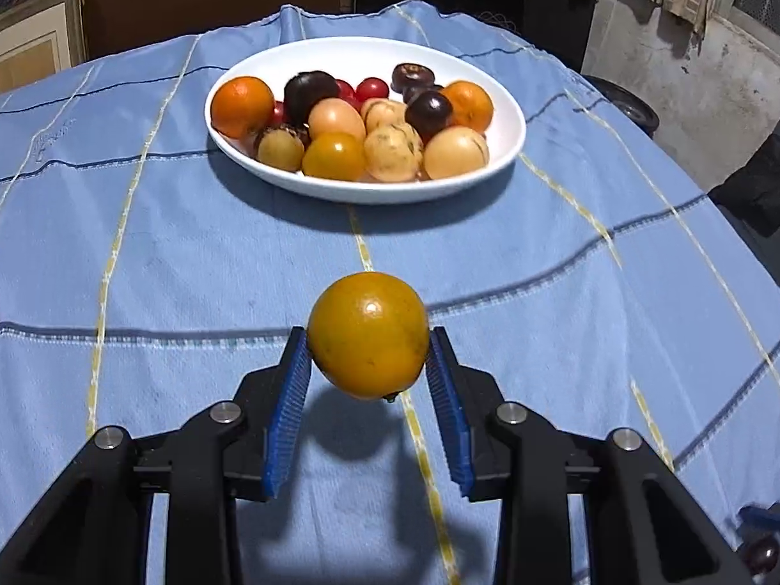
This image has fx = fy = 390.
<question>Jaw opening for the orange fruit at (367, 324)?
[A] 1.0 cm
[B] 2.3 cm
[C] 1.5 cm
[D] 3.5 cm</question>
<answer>D</answer>
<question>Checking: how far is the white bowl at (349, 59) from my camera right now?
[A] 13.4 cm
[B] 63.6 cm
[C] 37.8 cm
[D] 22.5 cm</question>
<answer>C</answer>
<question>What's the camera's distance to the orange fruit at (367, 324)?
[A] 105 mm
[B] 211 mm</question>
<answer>A</answer>
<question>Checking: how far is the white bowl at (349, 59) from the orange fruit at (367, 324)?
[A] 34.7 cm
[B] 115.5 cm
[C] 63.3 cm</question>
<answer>A</answer>
